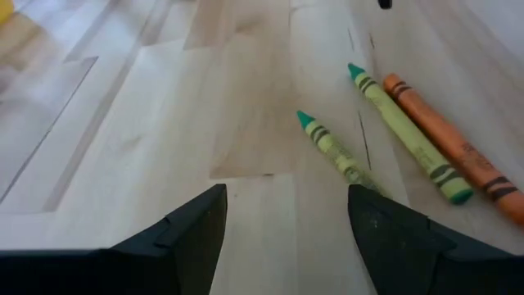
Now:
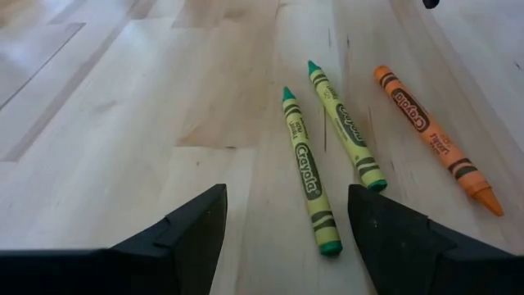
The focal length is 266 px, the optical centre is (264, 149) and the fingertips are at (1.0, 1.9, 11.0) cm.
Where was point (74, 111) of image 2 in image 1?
[101, 150]
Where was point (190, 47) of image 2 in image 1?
[205, 69]
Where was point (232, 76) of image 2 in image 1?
[254, 95]
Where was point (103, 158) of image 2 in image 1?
[137, 199]
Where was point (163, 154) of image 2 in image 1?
[197, 187]
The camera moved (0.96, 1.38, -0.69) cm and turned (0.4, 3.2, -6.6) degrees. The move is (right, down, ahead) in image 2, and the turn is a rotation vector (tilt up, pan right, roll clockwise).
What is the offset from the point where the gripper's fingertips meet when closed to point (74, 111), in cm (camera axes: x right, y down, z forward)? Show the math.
Match in image 1: (101, 150)
Lens distortion: small
Corrected for the turn = (101, 150) rotated by (-0.4, -3.2, 6.6) degrees = (81, 132)
Disparity in y = 132 - 111 = 21 px
Pixels from centre = 132 - 149 = -17 px
Depth = (focal length * move down - pixels from centre * move ahead) / disparity = (266 * 1.38 - (-17) * (-0.69)) / 21 = (367.08 - 11.73) / 21 = 355.35 / 21 = 16.9 cm
Right of the camera: about -12.2 cm
Down from the camera: about -2.5 cm
Offset = (right, down, depth) - fingertips = (-12.2, -2.5, 16.9) - (1.0, 1.9, 11.0) = (-13.2, -4.4, 5.9) cm
Would closing now pinch that exact spot? no
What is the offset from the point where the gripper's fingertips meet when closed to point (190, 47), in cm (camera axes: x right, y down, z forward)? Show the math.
Match in image 1: (205, 69)
Lens distortion: small
Corrected for the turn = (205, 69) rotated by (-0.4, -3.2, 6.6) degrees = (199, 63)
Disparity in y = 63 - 47 = 16 px
Pixels from centre = 63 - 149 = -86 px
Depth = (focal length * move down - pixels from centre * move ahead) / disparity = (266 * 1.38 - (-86) * (-0.69)) / 16 = (367.08 - 59.34) / 16 = 307.74 / 16 = 19.2 cm
Right of the camera = (x - centre x) * depth / focal length = (190 - 264) * 19.2 / 266 = -5.3 cm
Down from the camera = (y - centre y) * depth / focal length = (47 - 149) * 19.2 / 266 = -7.4 cm
Offset = (right, down, depth) - fingertips = (-5.3, -7.4, 19.2) - (1.0, 1.9, 11.0) = (-6.3, -9.3, 8.2) cm
Would closing now pinch that exact spot? no
